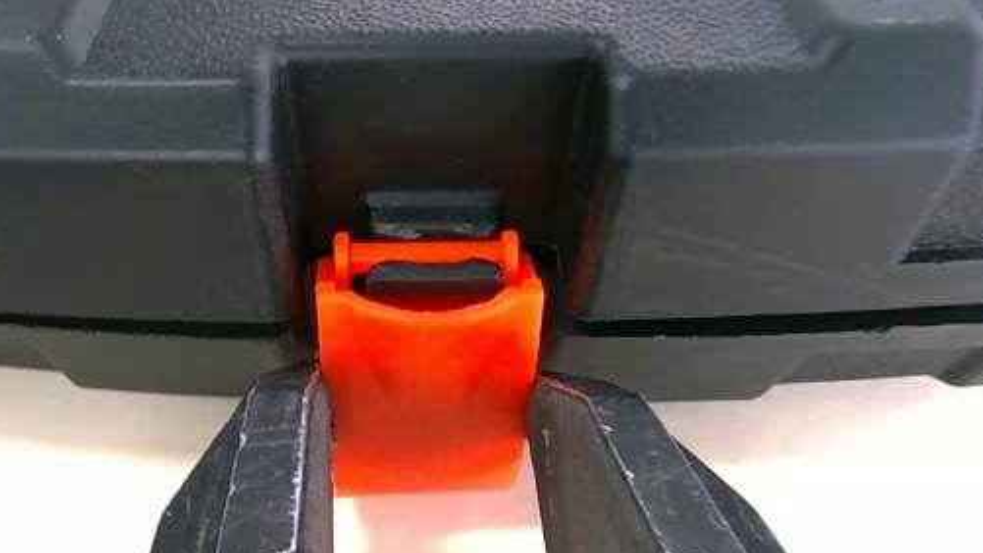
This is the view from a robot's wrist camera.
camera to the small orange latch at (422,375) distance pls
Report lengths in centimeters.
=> About 9.5cm from the camera.
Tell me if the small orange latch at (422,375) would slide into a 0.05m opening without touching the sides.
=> yes
